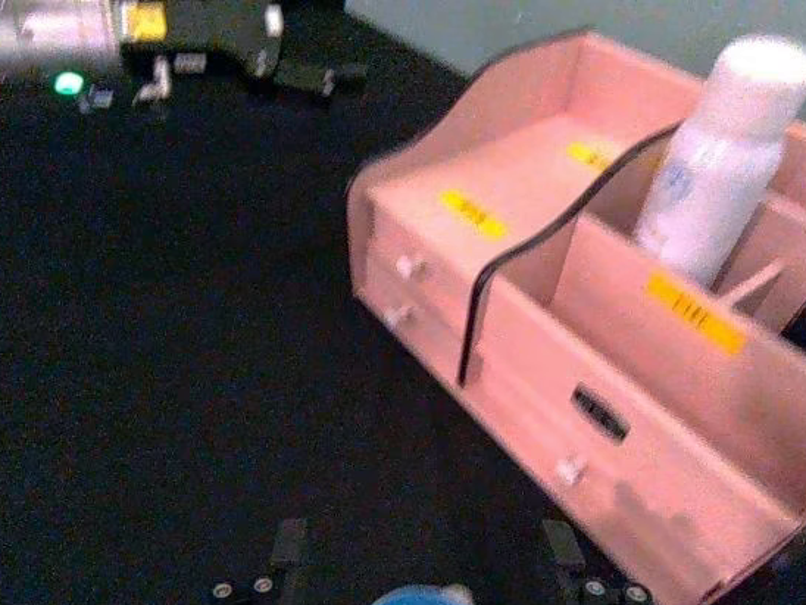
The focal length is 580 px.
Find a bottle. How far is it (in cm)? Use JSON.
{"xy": [719, 165], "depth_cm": 23.4}
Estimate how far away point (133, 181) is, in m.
0.486
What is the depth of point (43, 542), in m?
0.282
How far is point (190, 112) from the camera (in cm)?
56.5
